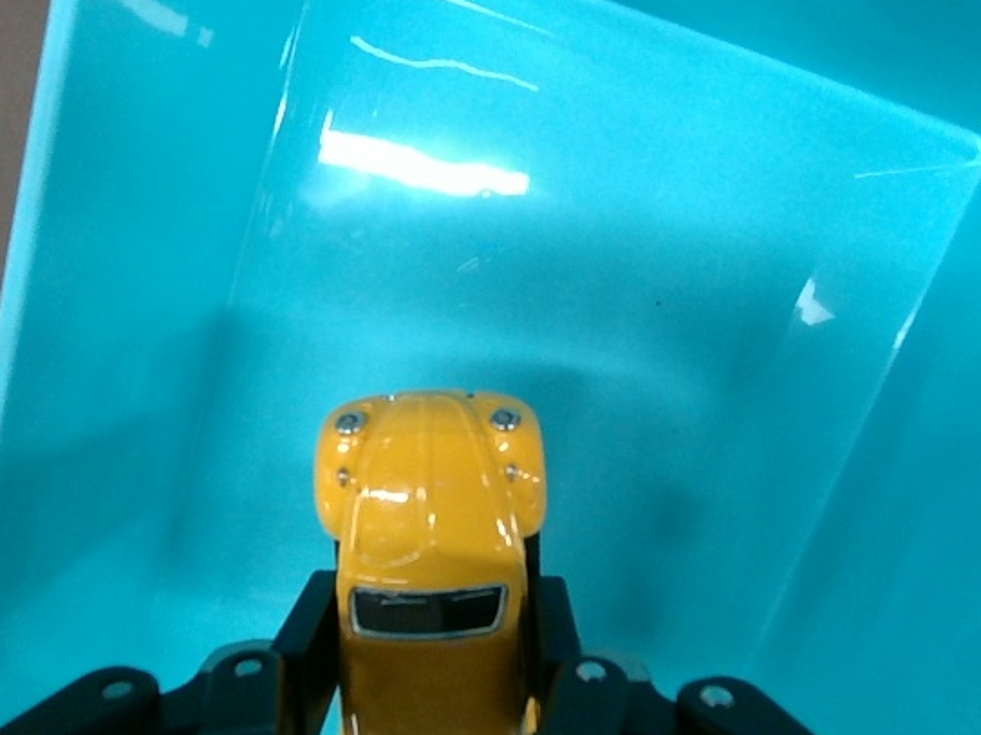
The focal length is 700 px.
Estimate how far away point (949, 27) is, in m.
0.17
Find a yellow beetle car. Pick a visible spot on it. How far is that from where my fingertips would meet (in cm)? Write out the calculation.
Where the fingertips would meet: pixel (436, 638), depth: about 16.4 cm
Yellow beetle car: pixel (429, 479), depth: about 13.4 cm
Ahead = object depth - fingertip depth = 13.4 - 16.4 = -3.0 cm
Right of the fingertips: about 0.0 cm
Down from the fingertips: about -4.2 cm
Straight-line distance = sqrt(ahead^2 + right^2 + down^2) = sqrt((-3.0)^2 + 0.0^2 + (-4.2)^2) = 5.2 cm
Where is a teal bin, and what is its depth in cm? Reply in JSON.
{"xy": [705, 195], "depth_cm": 22.6}
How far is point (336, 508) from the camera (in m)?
0.14
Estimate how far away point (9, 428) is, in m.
0.15
